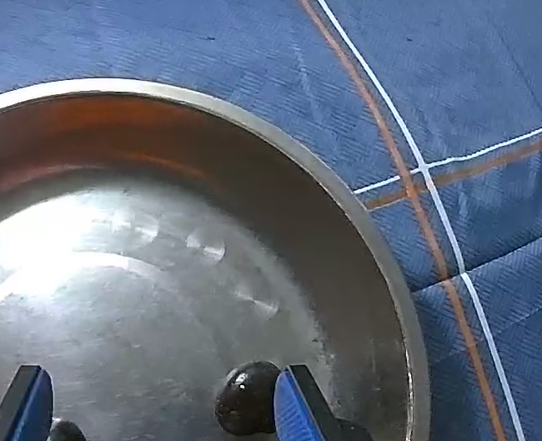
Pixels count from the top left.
* **the spot at (97,11) distance to camera:** 23.0 cm
* **range to the spot at (477,88):** 24.4 cm
* **the spot at (539,149) observed depth:** 23.6 cm
* **the spot at (345,256) camera range:** 17.7 cm
* **distance the spot at (539,149) to the spot at (297,288):** 15.1 cm
